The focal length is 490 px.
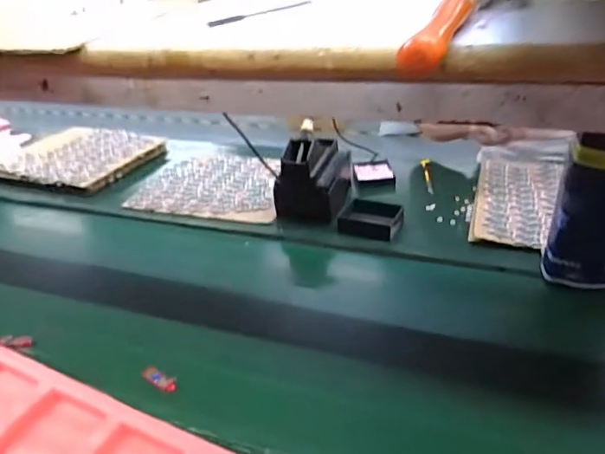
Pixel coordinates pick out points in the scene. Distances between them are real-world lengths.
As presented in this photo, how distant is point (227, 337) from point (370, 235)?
0.32 metres

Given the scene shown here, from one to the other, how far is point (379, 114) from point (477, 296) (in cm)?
60.5

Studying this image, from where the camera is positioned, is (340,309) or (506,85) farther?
(340,309)

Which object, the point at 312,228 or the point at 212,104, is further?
the point at 312,228

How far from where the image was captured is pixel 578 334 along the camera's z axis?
0.75 metres

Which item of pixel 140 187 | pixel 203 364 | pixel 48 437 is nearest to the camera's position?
pixel 48 437

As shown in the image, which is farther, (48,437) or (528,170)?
(528,170)

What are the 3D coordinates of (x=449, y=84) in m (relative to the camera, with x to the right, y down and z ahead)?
(0.080, -0.077, 0.268)

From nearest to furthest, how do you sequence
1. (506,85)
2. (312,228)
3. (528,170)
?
1. (506,85)
2. (312,228)
3. (528,170)

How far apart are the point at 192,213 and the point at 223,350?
15.37 inches

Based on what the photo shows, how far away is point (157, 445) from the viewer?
528mm

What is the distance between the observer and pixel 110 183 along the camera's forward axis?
1.18 m

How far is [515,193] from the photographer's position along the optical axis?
96.5 centimetres

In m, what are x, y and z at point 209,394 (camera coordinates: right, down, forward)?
(-0.119, 0.216, 0.634)

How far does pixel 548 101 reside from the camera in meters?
0.26

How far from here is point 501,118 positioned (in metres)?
0.27

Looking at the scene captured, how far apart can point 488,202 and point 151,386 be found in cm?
67.3

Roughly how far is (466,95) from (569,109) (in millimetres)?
52

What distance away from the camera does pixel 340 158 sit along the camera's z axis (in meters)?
0.97

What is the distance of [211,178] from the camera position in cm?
112.9

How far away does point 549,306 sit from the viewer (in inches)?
29.95

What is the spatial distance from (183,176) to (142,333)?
0.51 m

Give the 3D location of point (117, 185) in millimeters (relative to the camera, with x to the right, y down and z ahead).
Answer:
(-440, -98, 1169)
